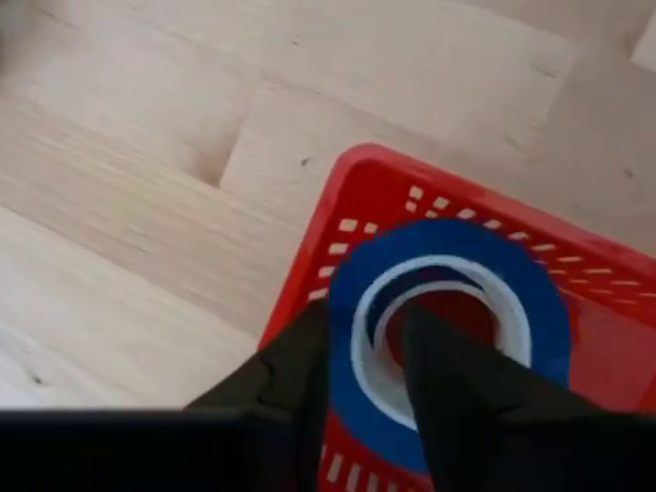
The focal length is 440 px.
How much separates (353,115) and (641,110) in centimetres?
9.6

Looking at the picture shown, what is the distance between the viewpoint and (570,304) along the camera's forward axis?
0.151m

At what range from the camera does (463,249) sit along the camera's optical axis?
10.9 cm

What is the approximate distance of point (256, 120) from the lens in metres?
0.170

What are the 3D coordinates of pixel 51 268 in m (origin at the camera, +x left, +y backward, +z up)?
(0.120, -0.191, -0.010)

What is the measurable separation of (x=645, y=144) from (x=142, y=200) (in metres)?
0.185

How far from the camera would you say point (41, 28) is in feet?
0.599

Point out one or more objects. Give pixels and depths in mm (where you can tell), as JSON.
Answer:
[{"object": "red basket", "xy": [466, 205]}, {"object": "blue tape roll", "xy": [535, 308], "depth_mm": 107}]

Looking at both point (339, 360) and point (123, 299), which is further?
point (123, 299)

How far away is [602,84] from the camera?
0.482ft

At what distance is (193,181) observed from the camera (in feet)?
0.580

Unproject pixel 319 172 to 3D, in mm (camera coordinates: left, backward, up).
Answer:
(3, -167, 28)

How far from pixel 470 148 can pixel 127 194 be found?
0.136m

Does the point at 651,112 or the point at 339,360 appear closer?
the point at 339,360

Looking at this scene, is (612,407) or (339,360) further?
(612,407)

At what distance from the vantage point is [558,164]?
0.151 metres

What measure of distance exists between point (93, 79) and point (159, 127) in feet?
0.115

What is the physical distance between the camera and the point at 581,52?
0.147 m
